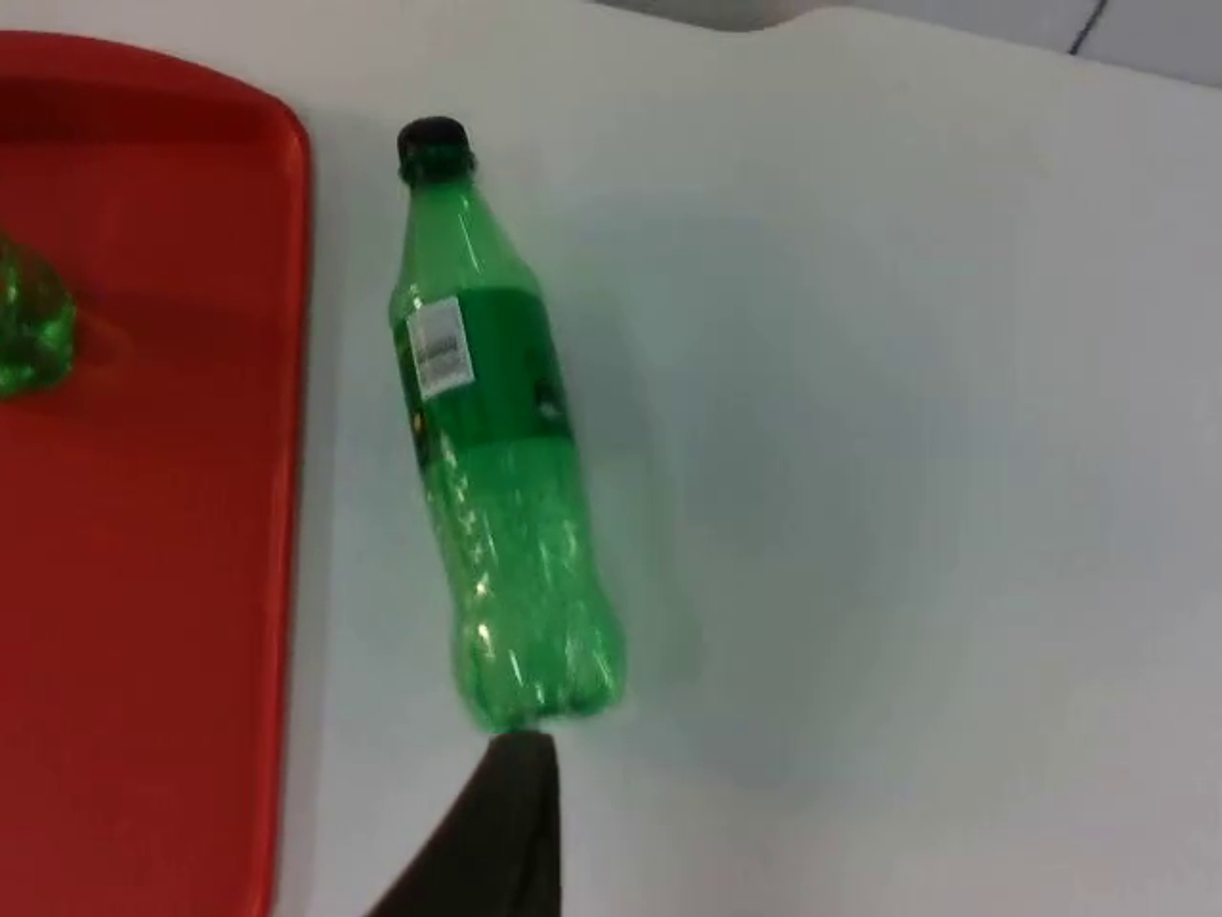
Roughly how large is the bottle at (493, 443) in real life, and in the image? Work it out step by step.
Real size ≈ 24.3 cm
Edge pixels: (425, 118), (551, 715)
Size in the image = √((551 - 425)² + (715 - 118)²) = 610 px
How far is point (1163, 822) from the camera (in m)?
0.446
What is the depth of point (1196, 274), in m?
0.512
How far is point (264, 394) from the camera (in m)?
0.476
